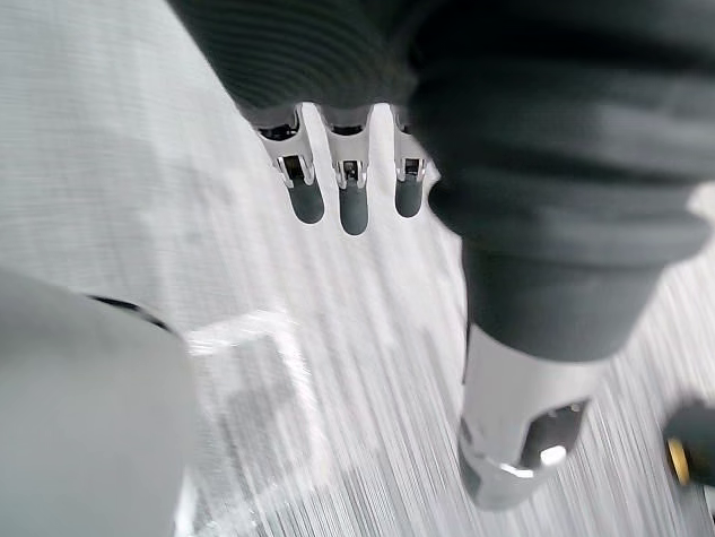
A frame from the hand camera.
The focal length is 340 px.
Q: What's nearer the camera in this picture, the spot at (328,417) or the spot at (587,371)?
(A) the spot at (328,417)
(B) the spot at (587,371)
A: (B)
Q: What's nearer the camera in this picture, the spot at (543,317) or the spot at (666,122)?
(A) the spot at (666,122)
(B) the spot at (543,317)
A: (A)
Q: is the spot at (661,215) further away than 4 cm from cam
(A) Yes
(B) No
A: (A)
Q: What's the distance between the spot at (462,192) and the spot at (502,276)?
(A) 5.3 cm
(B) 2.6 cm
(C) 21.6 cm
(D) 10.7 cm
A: (B)
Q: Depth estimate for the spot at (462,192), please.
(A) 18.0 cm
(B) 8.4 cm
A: (B)
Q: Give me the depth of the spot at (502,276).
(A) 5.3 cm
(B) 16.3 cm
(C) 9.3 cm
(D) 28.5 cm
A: (C)
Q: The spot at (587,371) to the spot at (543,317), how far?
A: 2.6 cm.
